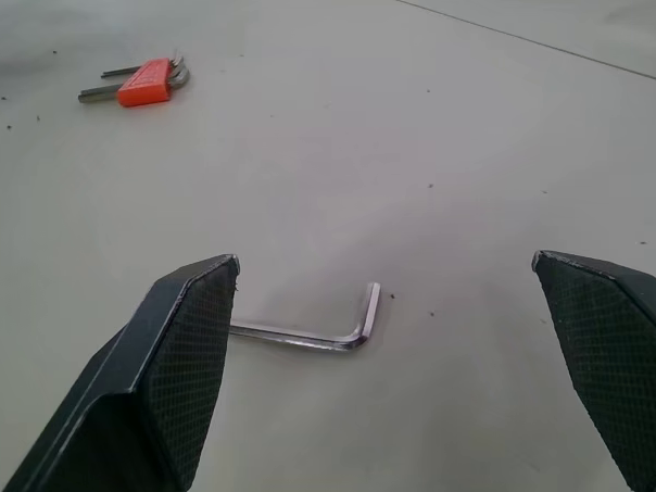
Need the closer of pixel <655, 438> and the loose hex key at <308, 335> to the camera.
pixel <655, 438>
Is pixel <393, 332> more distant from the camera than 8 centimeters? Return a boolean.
true
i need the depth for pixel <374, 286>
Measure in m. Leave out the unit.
0.155
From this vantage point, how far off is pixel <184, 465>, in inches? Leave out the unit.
2.6
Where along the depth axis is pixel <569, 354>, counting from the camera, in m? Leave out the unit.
0.087
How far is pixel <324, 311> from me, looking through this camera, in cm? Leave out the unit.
15.1
